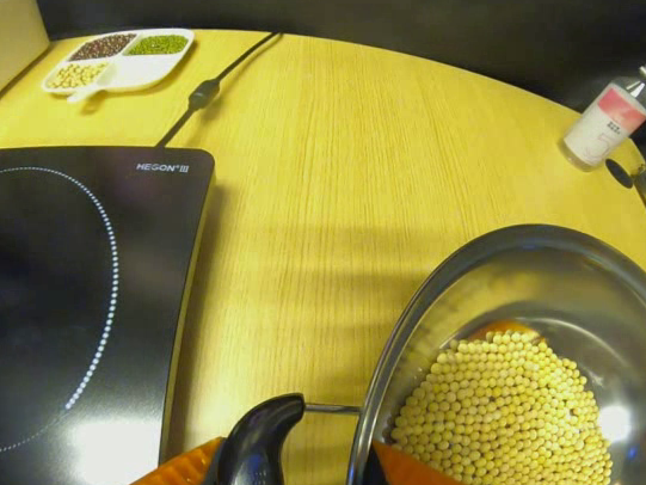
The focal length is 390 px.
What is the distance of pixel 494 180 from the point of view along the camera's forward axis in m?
0.336

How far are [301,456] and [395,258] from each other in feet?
0.530

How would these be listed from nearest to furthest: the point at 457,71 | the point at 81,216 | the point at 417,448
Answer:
the point at 417,448 → the point at 81,216 → the point at 457,71

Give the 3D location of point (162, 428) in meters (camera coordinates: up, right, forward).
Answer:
(-0.093, -0.072, 0.141)

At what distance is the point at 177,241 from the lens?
19.3cm

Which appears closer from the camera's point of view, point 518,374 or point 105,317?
point 105,317

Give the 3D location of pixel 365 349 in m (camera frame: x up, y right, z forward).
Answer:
(-0.074, 0.027, 0.225)

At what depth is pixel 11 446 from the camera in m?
0.112

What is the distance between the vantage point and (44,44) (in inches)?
13.74

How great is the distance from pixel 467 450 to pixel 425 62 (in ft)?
1.584

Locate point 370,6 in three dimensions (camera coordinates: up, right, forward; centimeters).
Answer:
(32.6, 6.2, 37.6)

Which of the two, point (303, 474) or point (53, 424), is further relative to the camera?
point (303, 474)

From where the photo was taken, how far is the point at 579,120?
1.183ft

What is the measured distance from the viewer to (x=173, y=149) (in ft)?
0.748

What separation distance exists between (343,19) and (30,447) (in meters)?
0.537

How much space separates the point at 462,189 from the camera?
32.0 cm

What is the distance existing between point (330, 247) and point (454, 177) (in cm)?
14.9

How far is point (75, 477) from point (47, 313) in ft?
0.310

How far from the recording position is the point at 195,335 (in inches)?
8.24

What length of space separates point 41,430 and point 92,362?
1.96 inches

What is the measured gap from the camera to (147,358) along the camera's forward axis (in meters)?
0.156

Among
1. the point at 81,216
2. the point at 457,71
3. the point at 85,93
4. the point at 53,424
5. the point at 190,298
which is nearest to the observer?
the point at 53,424

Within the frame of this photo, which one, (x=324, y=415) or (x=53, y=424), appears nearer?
(x=53, y=424)
